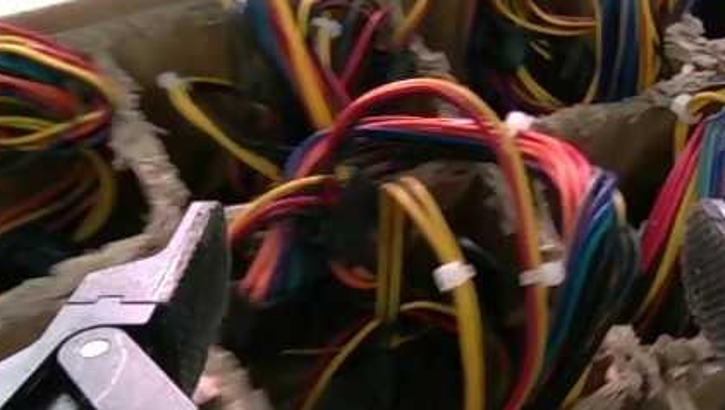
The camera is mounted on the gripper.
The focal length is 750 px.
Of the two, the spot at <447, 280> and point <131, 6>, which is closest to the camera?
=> spot at <447, 280>
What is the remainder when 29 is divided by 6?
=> The remainder is 5.
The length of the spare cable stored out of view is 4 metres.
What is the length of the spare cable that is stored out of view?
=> 4 metres
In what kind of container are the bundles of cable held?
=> They are held in a divided container that appears to be made of worn cardboard.
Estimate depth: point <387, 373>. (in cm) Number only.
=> 20.8
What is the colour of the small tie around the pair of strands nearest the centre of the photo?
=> White
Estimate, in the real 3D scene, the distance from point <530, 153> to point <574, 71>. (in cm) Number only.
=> 9.8
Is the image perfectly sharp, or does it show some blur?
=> The image shows some blur.
